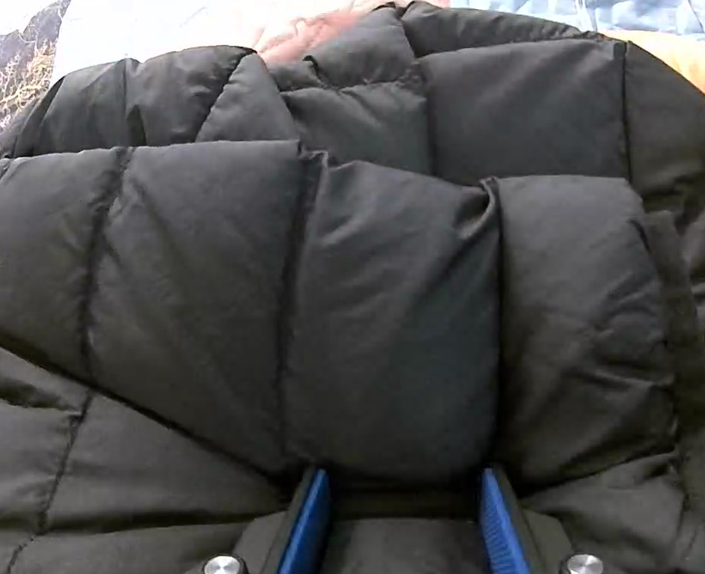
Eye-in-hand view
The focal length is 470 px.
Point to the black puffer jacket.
(337, 293)
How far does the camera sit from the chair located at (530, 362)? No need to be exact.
no chair in view
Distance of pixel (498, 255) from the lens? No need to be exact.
11 cm
